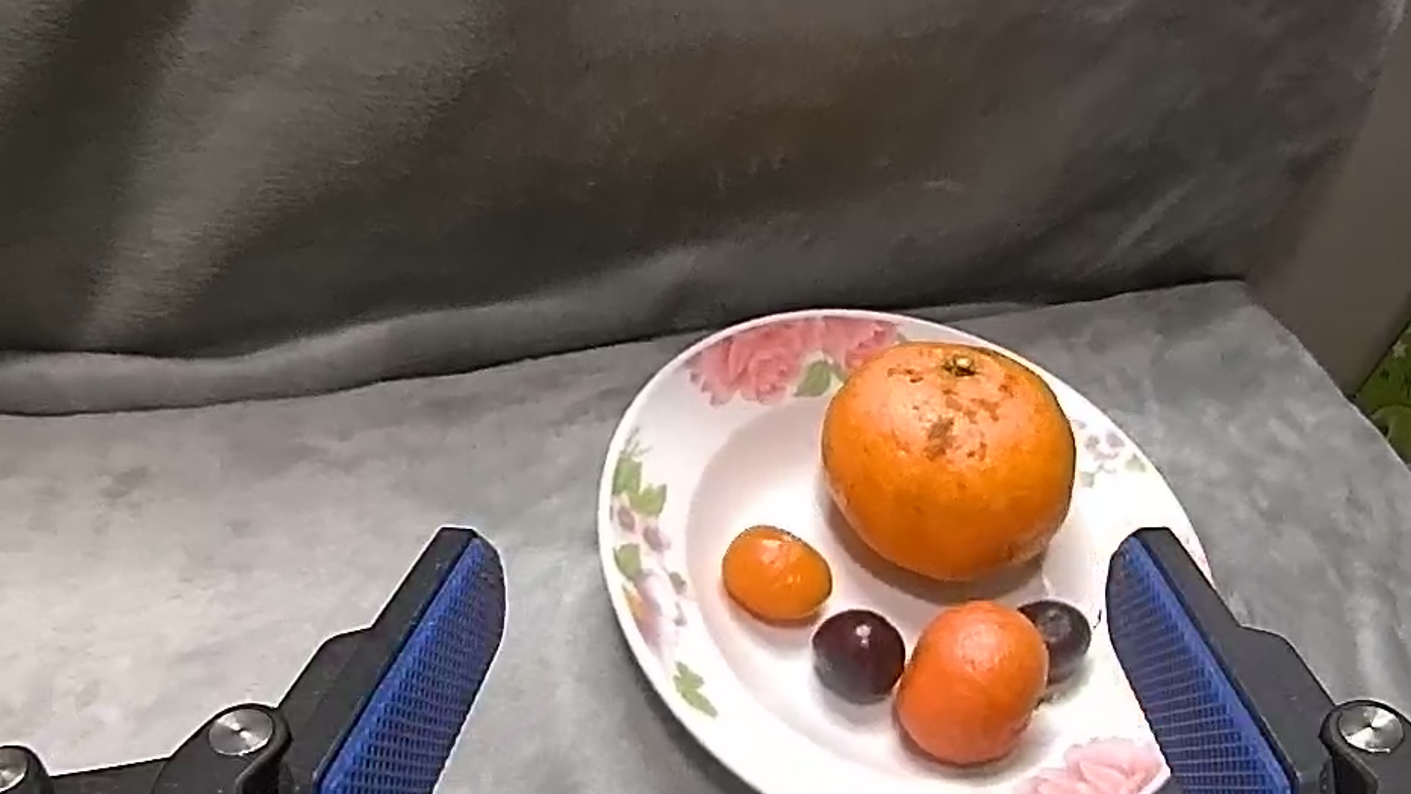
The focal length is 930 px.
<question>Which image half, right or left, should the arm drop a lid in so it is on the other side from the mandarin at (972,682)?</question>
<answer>Left</answer>
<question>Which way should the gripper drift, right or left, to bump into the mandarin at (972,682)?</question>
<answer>Right</answer>
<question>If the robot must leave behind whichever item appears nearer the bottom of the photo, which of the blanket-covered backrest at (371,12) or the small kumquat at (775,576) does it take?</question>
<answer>The blanket-covered backrest</answer>
